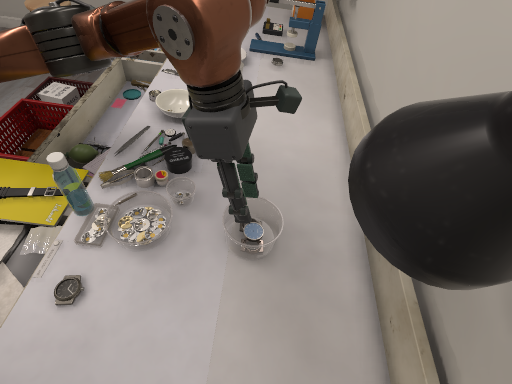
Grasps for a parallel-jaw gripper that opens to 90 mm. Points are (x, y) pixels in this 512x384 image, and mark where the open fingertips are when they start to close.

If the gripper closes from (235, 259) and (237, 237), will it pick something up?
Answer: Yes

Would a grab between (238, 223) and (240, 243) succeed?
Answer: No

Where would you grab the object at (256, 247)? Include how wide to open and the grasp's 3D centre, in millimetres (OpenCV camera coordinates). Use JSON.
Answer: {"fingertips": [[250, 242], [253, 264]], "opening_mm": 42, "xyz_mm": [-8, 105, 501]}

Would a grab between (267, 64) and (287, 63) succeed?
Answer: Yes

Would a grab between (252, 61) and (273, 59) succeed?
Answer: No

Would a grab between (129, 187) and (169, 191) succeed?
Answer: No

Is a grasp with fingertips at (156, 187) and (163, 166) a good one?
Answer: No

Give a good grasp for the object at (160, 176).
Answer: [[147, 191], [156, 170]]

